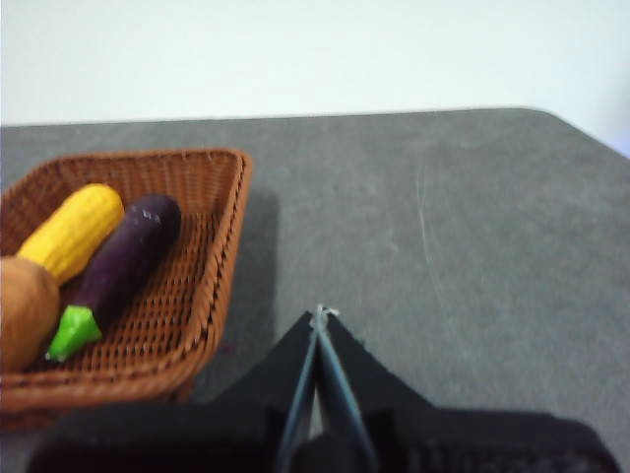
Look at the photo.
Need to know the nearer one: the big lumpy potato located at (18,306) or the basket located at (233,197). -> The big lumpy potato.
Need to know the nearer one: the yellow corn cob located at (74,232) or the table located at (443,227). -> The yellow corn cob.
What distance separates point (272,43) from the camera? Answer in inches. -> 26 in.
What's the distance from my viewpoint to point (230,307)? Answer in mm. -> 329 mm.
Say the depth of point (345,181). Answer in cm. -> 51 cm.
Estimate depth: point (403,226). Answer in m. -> 0.43 m.
